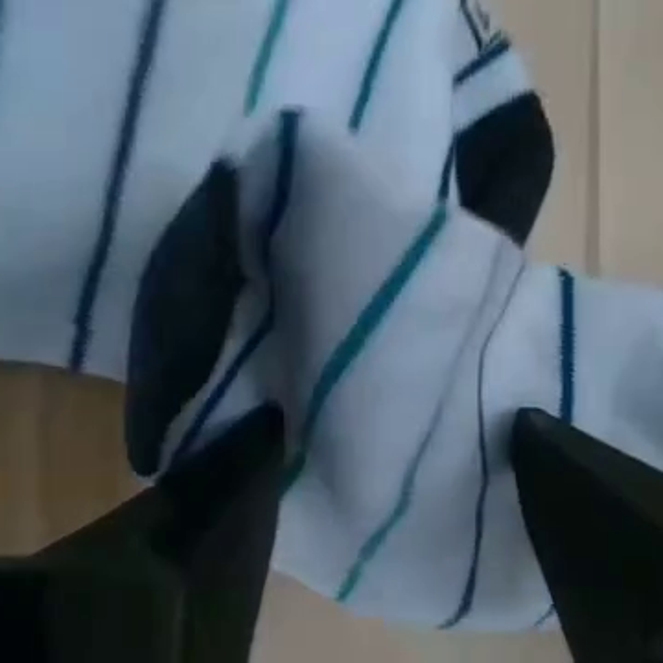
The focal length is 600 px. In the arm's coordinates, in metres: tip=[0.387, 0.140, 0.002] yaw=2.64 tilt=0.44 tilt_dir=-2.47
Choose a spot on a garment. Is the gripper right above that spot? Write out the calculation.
Garment: pixel (76, 232)
Where the gripper would land: (393, 436)
Error right in the picture ≈ -0.053 m
Error up in the picture ≈ 0.034 m
Picture right, in the arm's axes = (cos(yaw), sin(yaw)) = (cos(2.64), sin(2.64)) = (-0.877, 0.481)
Picture up, in the arm's axes = (-sin(yaw), cos(yaw)) = (-0.481, -0.877)
Move = error right × picture right + error up × picture up = -0.053 × (-0.877, 0.481) + 0.034 × (-0.481, -0.877) = (0.030, -0.055) m
New position = tip + move = (0.387, 0.140) + (0.030, -0.055) = (0.417, 0.085) m
Distance to move = √(0.030² + (-0.055)²) = 0.063 m
Lined up (within 0.02 m)? 0.063 ≥ 0.02, so no
